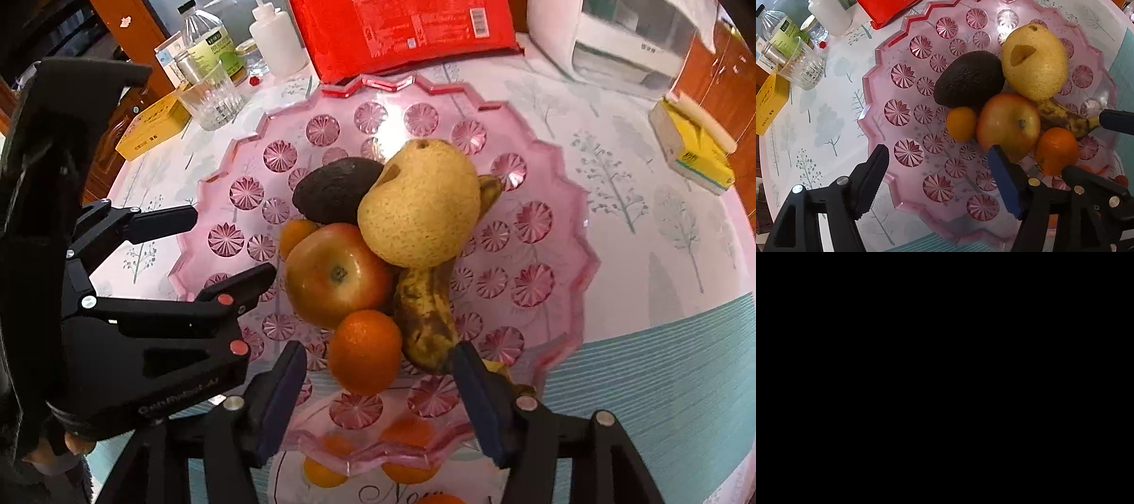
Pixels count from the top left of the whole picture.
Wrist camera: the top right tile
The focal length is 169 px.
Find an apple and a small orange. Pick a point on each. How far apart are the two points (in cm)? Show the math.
Apple: pixel (1007, 124), depth ≈ 12.8 cm
Small orange: pixel (961, 124), depth ≈ 16.1 cm
Gap across the image ≈ 3.4 cm
Depth gap = 16.1 - 12.8 = 3.3 cm
Straight-line distance = √(gap across the image² + depth gap²) = √(3.4² + 3.3²) = 4.7 cm
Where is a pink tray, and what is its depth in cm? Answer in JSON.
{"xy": [880, 88], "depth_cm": 16.7}
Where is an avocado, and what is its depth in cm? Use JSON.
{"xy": [969, 78], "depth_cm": 15.8}
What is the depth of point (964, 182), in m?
0.145
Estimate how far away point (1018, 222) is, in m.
0.100
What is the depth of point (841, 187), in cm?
6.7
